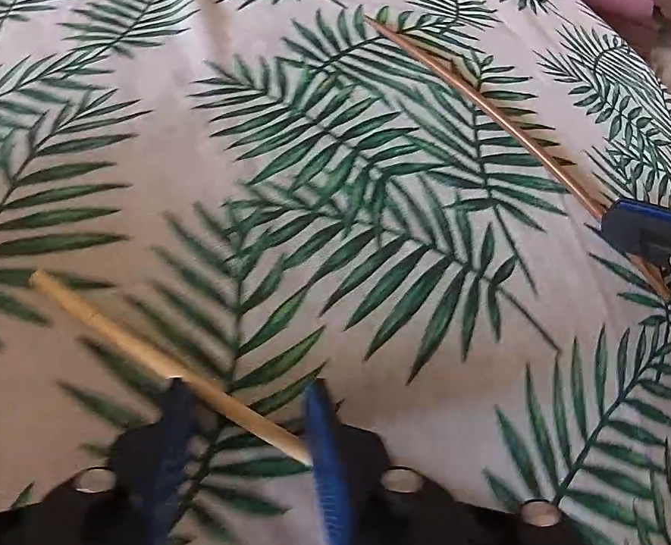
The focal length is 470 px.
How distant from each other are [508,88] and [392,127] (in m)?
0.087

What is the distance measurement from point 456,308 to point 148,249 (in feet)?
0.346

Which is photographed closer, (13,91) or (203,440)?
(203,440)

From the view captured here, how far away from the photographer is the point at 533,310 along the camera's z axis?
6.33 inches

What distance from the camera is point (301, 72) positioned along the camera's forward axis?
203 mm

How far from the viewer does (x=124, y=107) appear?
0.175m

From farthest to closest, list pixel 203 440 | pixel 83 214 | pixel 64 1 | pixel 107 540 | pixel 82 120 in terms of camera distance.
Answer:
pixel 64 1
pixel 82 120
pixel 83 214
pixel 203 440
pixel 107 540

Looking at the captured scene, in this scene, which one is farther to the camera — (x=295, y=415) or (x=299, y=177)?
(x=299, y=177)

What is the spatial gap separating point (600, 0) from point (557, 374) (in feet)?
3.035

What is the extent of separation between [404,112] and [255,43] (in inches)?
3.22

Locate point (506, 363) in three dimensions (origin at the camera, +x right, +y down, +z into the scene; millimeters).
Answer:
(58, 30, 148)

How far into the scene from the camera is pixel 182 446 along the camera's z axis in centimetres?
9.2

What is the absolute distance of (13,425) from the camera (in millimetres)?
108

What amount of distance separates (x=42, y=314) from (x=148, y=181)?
6.2 centimetres

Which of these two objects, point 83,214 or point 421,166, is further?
point 421,166

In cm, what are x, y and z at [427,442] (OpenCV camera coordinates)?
(2.9, 5.0, 13.1)

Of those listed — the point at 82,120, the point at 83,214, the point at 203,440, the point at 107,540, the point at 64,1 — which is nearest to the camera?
the point at 107,540

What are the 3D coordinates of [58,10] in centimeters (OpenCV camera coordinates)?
(-15.7, -16.0, 21.0)

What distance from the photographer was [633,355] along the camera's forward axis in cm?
16.1

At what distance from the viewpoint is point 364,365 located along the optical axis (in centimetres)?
13.9

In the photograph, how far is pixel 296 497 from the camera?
117 mm

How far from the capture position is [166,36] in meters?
0.205

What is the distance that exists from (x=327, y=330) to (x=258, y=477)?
1.94 inches
